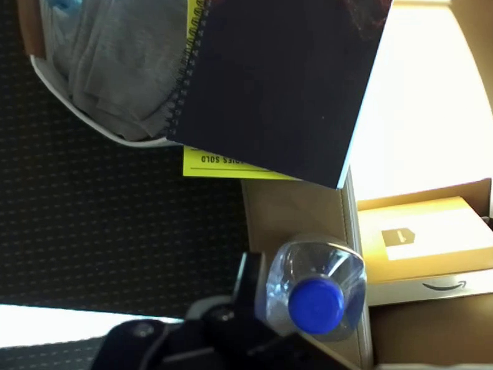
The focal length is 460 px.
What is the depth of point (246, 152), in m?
0.386
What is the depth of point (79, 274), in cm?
109.4
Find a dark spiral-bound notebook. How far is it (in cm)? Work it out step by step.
Position in the image: (267, 97)
Edge pixels: (188, 48), (363, 94)
Apparent span = sqrt((363 - 188)**2 + (94 - 48)**2) = 181 px
Real span ~ 15.2 cm
Distance from the camera = focal length * real span / apparent span = 460 * 15.2 / 181 = 38.6 cm
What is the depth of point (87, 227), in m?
1.094
